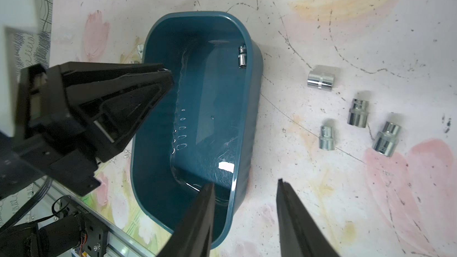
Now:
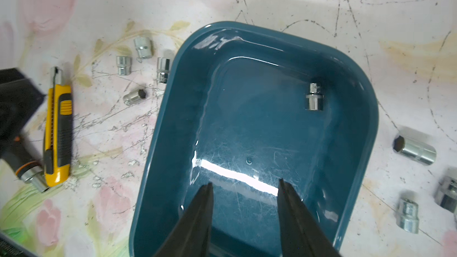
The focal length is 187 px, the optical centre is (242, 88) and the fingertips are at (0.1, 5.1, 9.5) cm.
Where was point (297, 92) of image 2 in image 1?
[234, 55]
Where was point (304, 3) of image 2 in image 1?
out of view
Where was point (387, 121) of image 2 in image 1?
[303, 64]
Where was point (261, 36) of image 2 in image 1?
[193, 18]
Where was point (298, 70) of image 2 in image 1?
[233, 40]
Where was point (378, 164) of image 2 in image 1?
[302, 101]
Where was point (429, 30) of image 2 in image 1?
out of view
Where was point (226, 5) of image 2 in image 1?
[188, 9]
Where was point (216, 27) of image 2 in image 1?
[162, 19]
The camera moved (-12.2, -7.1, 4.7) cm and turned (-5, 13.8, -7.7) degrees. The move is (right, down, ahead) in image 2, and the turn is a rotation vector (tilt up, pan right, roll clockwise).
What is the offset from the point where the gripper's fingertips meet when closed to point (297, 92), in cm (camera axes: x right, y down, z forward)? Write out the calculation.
Match in image 1: (234, 55)
Lens distortion: small
Corrected for the turn = (234, 55) rotated by (5, -13.8, 7.7) degrees = (193, 32)
Parallax in x = 193 - 297 = -104 px
Pixels from centre = 193 - 242 = -49 px
Depth = (focal length * move right - pixels from centre * move ahead) / parallax = (187 * (-12.2) - (-49) * 4.7) / (-104) = (-2281.4 - (-230.3)) / (-104) = -2051.1 / (-104) = 19.7 cm
Right of the camera = (x - centre x) * depth / focal length = (297 - 242) * 19.7 / 187 = 5.8 cm
Down from the camera = (y - centre y) * depth / focal length = (92 - 88) * 19.7 / 187 = 0.4 cm
From the fingertips = (right, down, depth) - fingertips = (5.8, 0.4, 19.7) - (0.1, 5.1, 9.5) = (5.7, -4.7, 10.2) cm
Between the fingers? no
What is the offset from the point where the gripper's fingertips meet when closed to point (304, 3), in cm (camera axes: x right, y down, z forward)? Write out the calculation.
Match in image 1: out of view, so can't triangulate
Estimated depth ~ 20.1 cm
Right of the camera ~ 6.6 cm
Down from the camera ~ -8.5 cm
From the fingertips = (right, down, depth) - fingertips = (6.6, -8.5, 20.1) - (0.1, 5.1, 9.5) = (6.5, -13.6, 10.6) cm
Between the fingers? no
